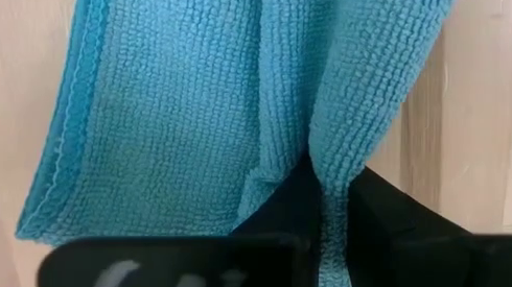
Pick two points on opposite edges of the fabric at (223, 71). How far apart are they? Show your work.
Actual size: about 9.1 cm
Opposite edges: (69, 36), (397, 112)
Size in pixels = sqrt((397 - 69)^2 + (112 - 36)^2) = 337 px
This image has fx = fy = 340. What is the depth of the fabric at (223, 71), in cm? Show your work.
Depth = focal length * actual size / size in pixels = 340 * 9.1 / 337 = 9.2 cm
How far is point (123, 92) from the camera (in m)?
0.099
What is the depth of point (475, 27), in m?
0.111
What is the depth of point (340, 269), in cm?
9.1
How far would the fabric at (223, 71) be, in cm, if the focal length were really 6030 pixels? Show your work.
Depth = focal length * actual size / size in pixels = 6030 * 9.1 / 337 = 162.8 cm
